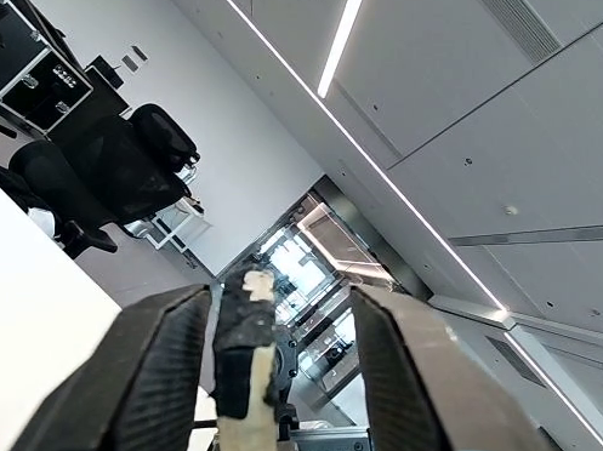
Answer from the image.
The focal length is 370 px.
Operator: What is the depth value of the point at [494, 92]? Report lengths in cm. Tell me briefly.
Robot: Around 249.1 cm.
Operator: Tell me how far into the scene the point at [252, 364] sits, measured from the camera. Report lengths in cm. Tell me briefly.
Robot: Approximately 7.9 cm.
Operator: Measured from the camera, is the point at [159, 357] farther than the point at [38, 310]? (Y/N)
Robot: N
Operator: Which one is farther, camera-wise: the point at [269, 327] or the point at [576, 52]? Tell me briefly.
Robot: I think the point at [576, 52].
